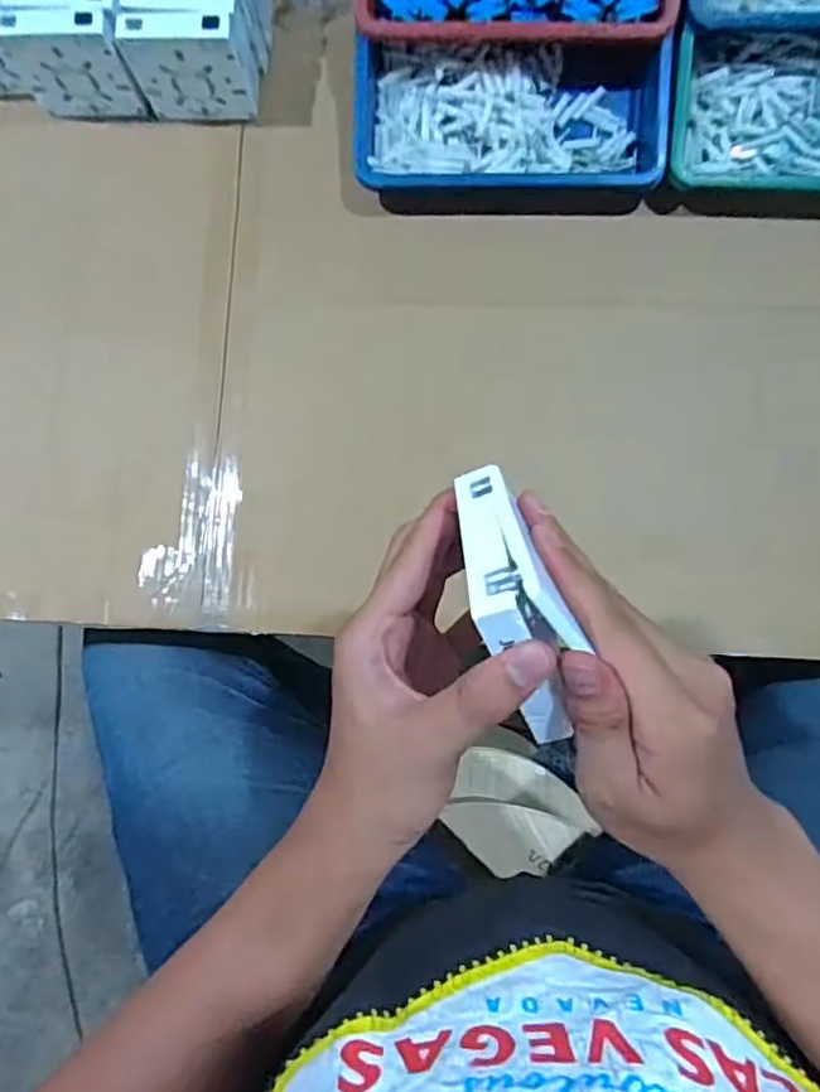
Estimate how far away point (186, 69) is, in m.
0.553
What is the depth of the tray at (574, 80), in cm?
56.8
